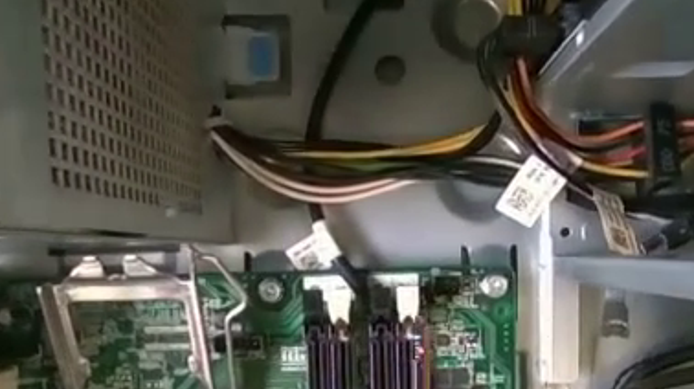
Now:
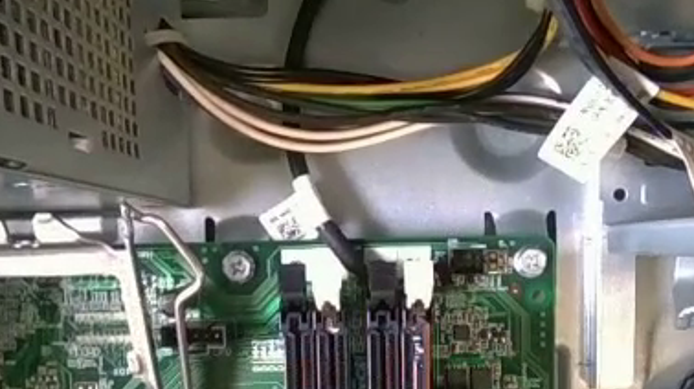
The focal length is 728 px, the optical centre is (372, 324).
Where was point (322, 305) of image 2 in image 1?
[335, 320]
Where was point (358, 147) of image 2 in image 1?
[362, 198]
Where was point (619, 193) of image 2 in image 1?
[565, 231]
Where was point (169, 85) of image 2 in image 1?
[218, 154]
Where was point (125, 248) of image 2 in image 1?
[190, 279]
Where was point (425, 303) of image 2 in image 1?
[412, 318]
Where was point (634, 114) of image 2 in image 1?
[563, 180]
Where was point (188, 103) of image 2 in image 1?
[232, 167]
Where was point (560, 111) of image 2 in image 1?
[515, 170]
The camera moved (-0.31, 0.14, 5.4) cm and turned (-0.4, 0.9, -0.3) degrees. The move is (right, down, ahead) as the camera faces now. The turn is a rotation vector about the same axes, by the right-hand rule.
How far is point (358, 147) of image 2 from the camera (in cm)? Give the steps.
Same point in image 1: (362, 198)
Lens distortion: small
Without the rotation = (362, 198) rotated by (0.4, -0.9, 0.3) degrees = (351, 193)
Shift in y = 193 - 147 = 46 px
Pixels from centre = 193 - 324 = -131 px
Depth = (focal length × move down - pixels from centre × move ahead) / shift = (728 × 0.14 - (-131) × 5.4) / 46 = (101.92 - (-707.4)) / 46 = 809.32 / 46 = 17.6 cm
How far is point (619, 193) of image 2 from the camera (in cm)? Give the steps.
Same point in image 1: (565, 231)
Lens distortion: small
Without the rotation = (565, 231) rotated by (0.4, -0.9, 0.3) degrees = (553, 227)
Shift in x = 553 - 619 = -66 px
Pixels from centre = 553 - 372 = 181 px
Depth = (focal length × move right - pixels from centre × move ahead) / shift = (728 × (-0.31) - 181 × 5.4) / (-66) = (-225.68 - 977.4) / (-66) = -1203.08 / (-66) = 18.2 cm
